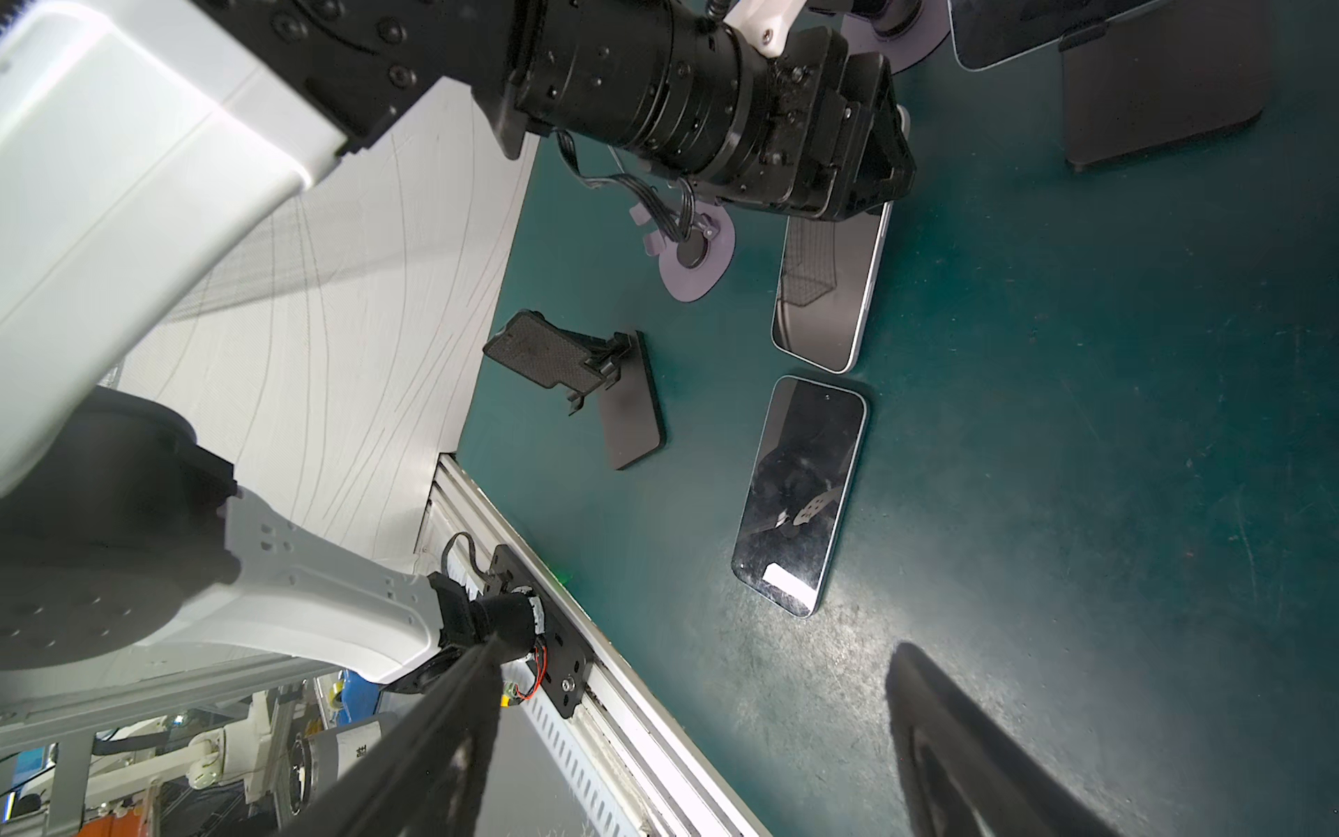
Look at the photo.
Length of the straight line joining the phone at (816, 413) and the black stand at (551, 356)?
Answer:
Approximately 22.1 cm.
